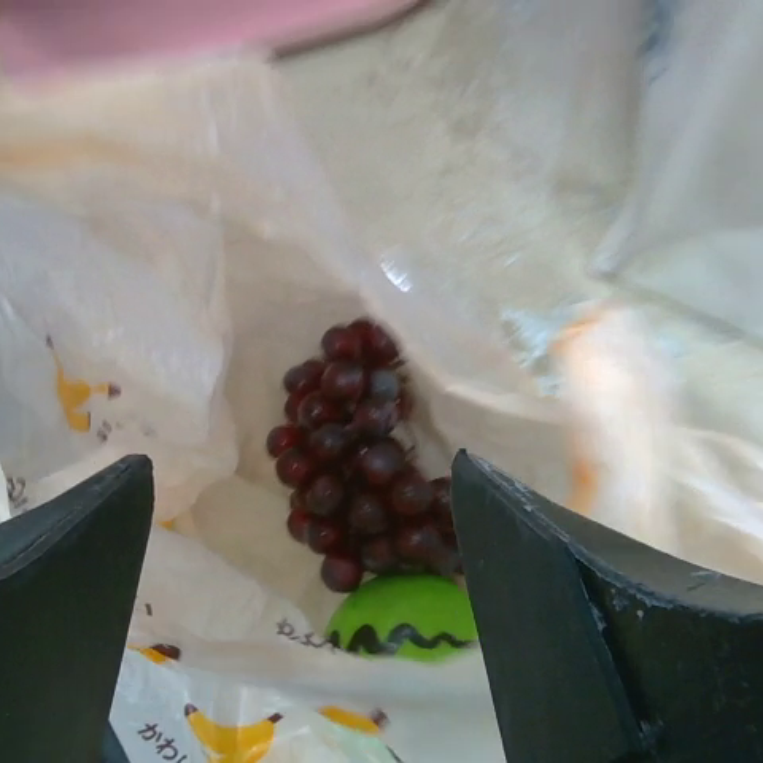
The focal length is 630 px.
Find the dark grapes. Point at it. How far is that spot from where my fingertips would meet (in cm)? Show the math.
Where the fingertips would meet: at (299, 466), depth ≈ 14.9 cm
Dark grapes: at (350, 452), depth ≈ 28.5 cm
Forward = object depth - fingertip depth = 28.5 - 14.9 = 13.6 cm
Right of the fingertips ≈ 2.2 cm
Down from the fingertips ≈ 1.0 cm
Distance = sqrt(forward^2 + right^2 + down^2) = sqrt(13.6^2 + 2.2^2 + 1.0^2) = 13.8 cm
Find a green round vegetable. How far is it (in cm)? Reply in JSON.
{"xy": [404, 617], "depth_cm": 26.1}
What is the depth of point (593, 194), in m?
0.343
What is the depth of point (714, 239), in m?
0.284
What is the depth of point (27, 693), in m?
0.084
